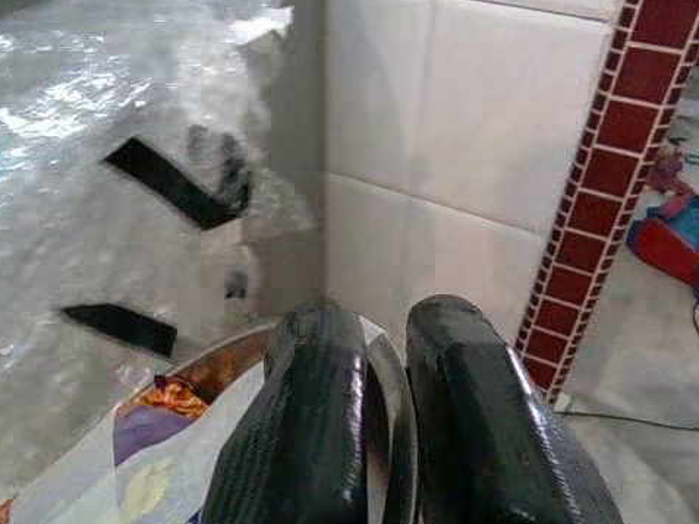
Operator: In terms of distance to the camera, which is greater: the spot at pixel [40, 518] or the spot at pixel [367, 69]? Reply in plain English.
Robot: That would be the spot at pixel [367, 69].
Operator: Give an estimate of the distance between the spot at pixel [356, 27] and the spot at pixel [40, 518]. Reply in plain English.
Robot: That's roughly 60.8 cm.
Operator: In this picture, how far from the camera is the spot at pixel [75, 160]? Reply in plain English.
Robot: Estimated at 22.7 cm.
Operator: Along the viewing direction, how far away is the spot at pixel [109, 106]? Reply in plain English.
Robot: Roughly 23.7 cm from the viewpoint.
